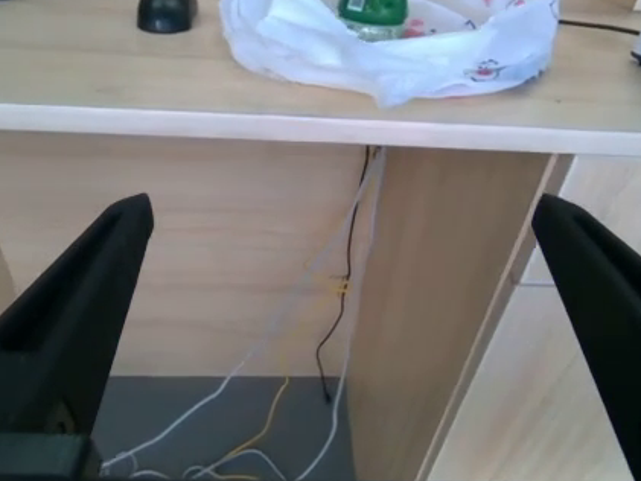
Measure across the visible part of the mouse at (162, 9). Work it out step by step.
True size ≈ 5.3 cm
Edge pixels: (137, 9), (197, 9)
Size in pixels = 197 − 137 = 60 px
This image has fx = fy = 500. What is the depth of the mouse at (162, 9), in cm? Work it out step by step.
Depth = focal length × true size ÷ size in pixels = 500 × 5.3 ÷ 60 = 44.2 cm
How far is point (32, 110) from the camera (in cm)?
33.4
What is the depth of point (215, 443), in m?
1.087
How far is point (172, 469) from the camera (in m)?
1.056
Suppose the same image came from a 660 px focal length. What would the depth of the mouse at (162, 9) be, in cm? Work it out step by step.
Depth = focal length × true size ÷ size in pixels = 660 × 5.3 ÷ 60 = 58.3 cm
